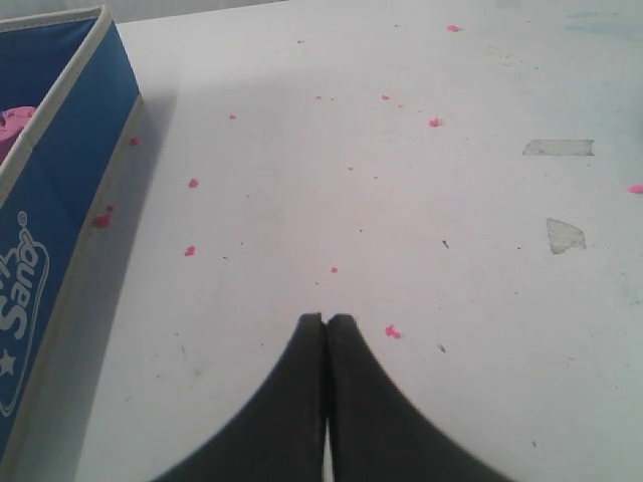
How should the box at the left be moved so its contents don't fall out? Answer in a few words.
Keep it level and lift gently.
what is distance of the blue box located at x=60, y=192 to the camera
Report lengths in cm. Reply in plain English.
The camera depth at the blue box located at x=60, y=192 is 32.3 cm.
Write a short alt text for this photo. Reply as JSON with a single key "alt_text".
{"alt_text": "A robot gripper above a white table scattered with small pink bits, with part of a blue box at the left edge"}
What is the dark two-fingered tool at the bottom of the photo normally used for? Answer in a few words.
Grasping and picking up objects.
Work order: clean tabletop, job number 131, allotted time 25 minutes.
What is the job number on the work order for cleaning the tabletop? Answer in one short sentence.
The job number is 131.
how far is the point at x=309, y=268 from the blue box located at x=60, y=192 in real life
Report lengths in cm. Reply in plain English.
The estimated distance from the point at x=309, y=268 to the blue box located at x=60, y=192 is 16.9 cm.
